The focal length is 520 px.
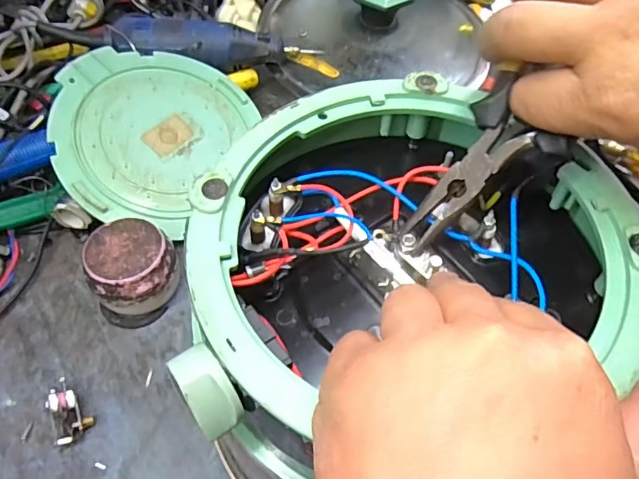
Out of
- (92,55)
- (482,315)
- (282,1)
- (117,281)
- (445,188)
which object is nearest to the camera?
(482,315)

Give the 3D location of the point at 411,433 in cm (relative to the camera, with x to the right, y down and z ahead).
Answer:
(2.6, 5.5, 14.6)

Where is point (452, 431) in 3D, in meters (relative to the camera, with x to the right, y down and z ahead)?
(0.037, 0.053, 0.143)

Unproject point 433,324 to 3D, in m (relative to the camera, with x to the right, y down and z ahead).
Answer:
(0.037, 0.027, 0.168)

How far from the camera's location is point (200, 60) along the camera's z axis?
0.484 meters

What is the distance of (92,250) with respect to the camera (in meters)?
0.362

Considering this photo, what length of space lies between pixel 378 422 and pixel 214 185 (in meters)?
0.141

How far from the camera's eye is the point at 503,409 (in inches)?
5.67

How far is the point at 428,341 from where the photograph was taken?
0.160 metres

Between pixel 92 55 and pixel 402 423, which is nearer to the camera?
pixel 402 423

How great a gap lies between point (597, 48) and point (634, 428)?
0.141 meters

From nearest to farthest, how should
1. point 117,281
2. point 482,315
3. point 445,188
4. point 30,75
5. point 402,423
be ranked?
point 402,423 < point 482,315 < point 445,188 < point 117,281 < point 30,75

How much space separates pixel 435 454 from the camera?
5.59 inches

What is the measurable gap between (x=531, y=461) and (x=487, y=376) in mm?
24

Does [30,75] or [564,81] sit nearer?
[564,81]

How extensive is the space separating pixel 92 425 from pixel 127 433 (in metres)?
0.024

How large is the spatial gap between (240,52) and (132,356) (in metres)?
0.295

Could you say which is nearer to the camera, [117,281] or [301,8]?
[117,281]

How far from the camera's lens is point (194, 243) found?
0.233 meters

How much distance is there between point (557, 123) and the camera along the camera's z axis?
221 millimetres

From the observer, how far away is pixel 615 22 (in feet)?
0.640

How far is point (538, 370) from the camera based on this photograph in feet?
0.485

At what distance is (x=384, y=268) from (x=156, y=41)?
0.354 m
